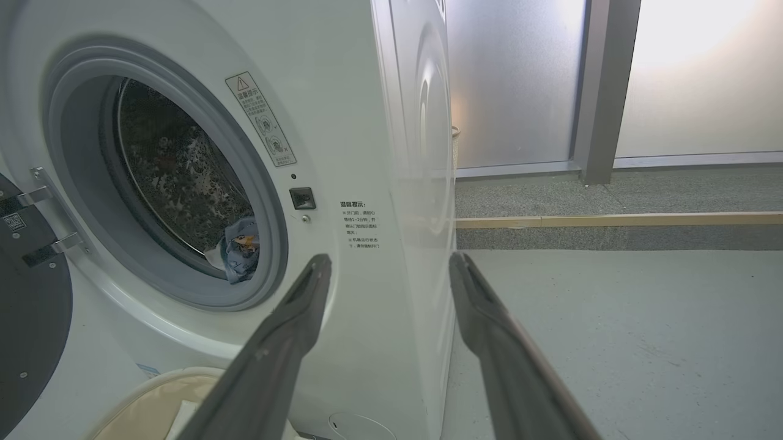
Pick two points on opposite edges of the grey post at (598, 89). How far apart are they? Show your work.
Physical size ~ 12.8 cm
Edge pixels: (581, 87), (625, 94)
Apparent size = sqrt((625 - 581)**2 + (94 - 87)**2) = 45 px
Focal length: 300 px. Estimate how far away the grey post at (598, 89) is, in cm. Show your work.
Depth = focal length * physical size / apparent size = 300 * 12.8 / 45 = 85.3 cm
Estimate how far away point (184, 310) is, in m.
0.46
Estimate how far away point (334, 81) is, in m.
0.22
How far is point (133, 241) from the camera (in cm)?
44.2
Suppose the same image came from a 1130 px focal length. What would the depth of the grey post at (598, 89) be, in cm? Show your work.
Depth = focal length * physical size / apparent size = 1130 * 12.8 / 45 = 321.4 cm
